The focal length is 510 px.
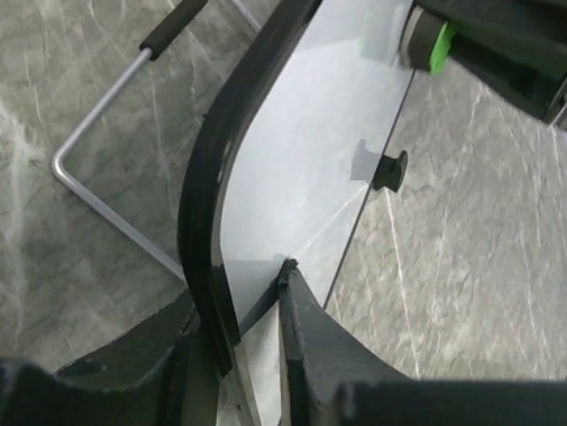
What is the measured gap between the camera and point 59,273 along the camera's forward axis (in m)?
0.210

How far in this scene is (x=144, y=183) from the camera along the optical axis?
24.3 centimetres

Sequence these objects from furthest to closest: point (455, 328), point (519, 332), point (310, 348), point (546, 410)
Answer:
point (519, 332) → point (455, 328) → point (310, 348) → point (546, 410)

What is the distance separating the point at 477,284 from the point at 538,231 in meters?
0.164

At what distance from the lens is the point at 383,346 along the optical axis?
35.0 cm

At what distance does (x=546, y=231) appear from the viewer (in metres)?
0.586

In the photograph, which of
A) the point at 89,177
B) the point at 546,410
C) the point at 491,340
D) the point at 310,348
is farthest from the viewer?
the point at 491,340

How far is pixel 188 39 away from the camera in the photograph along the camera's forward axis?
0.899 feet

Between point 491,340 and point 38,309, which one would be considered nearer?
point 38,309

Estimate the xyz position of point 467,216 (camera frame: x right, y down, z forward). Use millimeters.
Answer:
(164, 3, 459)

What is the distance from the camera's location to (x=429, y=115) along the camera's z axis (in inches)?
17.27

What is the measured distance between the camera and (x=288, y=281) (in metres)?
0.127

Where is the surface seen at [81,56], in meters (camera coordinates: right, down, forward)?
(-0.092, -0.071, 0.230)

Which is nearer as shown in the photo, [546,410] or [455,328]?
[546,410]

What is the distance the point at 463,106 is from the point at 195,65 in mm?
304

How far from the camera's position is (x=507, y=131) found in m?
0.549

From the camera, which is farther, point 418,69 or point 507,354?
point 507,354

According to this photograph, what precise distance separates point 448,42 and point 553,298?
0.422 m

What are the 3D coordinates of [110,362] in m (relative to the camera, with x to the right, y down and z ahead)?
(-0.027, 0.023, 0.078)

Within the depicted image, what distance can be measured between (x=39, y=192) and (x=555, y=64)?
0.222 m

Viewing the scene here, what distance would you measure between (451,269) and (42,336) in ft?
1.070

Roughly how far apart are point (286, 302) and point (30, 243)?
137mm

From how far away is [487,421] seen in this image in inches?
1.30
